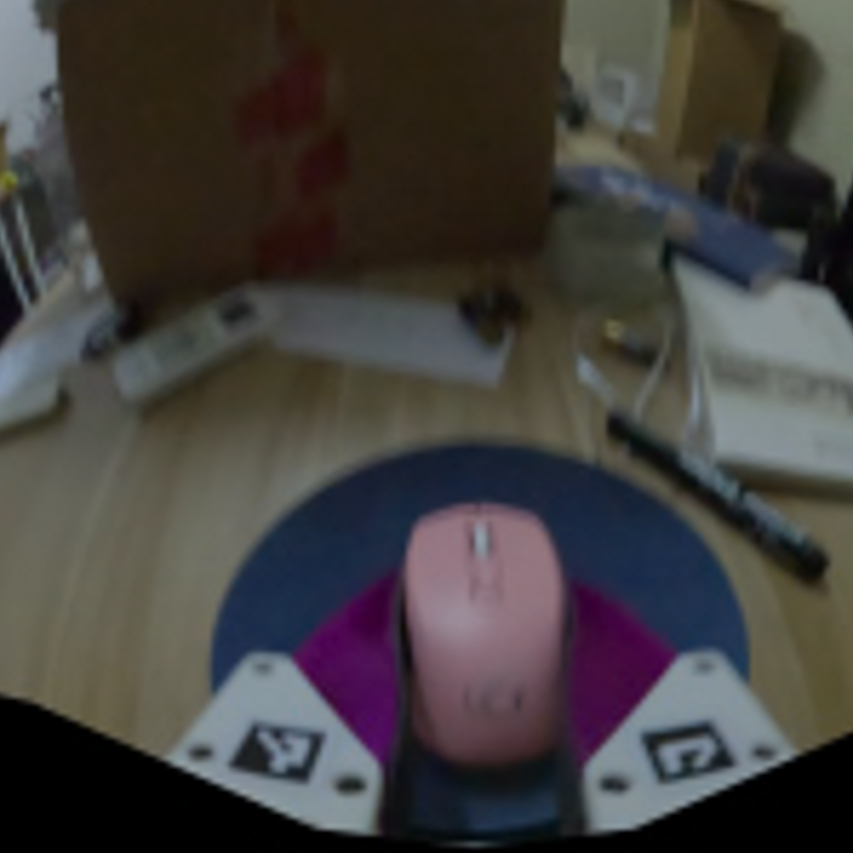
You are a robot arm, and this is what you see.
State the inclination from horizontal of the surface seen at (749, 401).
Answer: About 1 deg
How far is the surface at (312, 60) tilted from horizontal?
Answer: About 90 deg
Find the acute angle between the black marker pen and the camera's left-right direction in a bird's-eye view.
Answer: About 52 deg
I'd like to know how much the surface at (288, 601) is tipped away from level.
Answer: About 1 deg
